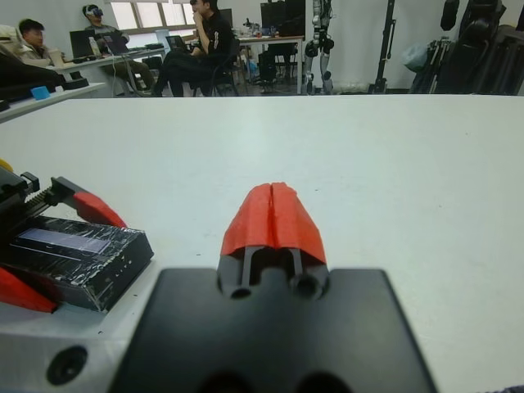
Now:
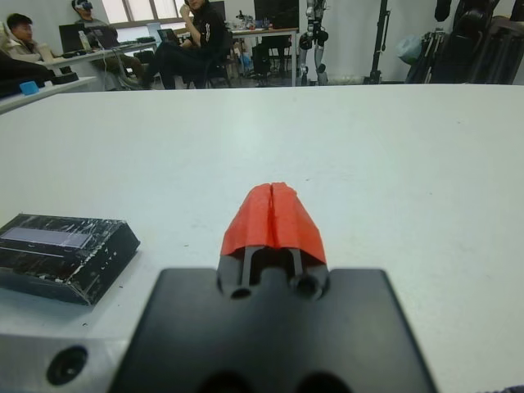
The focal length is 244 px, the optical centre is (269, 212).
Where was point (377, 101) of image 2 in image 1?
[384, 110]
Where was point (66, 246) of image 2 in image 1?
[84, 250]
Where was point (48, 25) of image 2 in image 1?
[59, 31]
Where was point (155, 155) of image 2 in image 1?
[166, 163]
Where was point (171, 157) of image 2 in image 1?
[181, 165]
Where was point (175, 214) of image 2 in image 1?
[186, 223]
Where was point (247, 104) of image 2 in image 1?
[255, 112]
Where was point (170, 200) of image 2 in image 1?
[181, 208]
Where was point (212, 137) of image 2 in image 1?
[221, 146]
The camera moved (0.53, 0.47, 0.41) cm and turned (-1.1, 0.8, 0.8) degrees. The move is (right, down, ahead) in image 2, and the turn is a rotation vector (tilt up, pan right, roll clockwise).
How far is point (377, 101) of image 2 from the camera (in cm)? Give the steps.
In image 1: (384, 110)
Lens distortion: small
Without the rotation = (384, 110) rotated by (1.1, -0.8, -0.8) degrees = (379, 104)
Shift in y = 104 - 101 = 3 px, too small to triangulate
Depth by eye ~ 49.6 cm
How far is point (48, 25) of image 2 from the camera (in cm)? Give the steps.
In image 1: (59, 31)
Lens distortion: too large to triangulate
Depth by eye ~ 241.9 cm
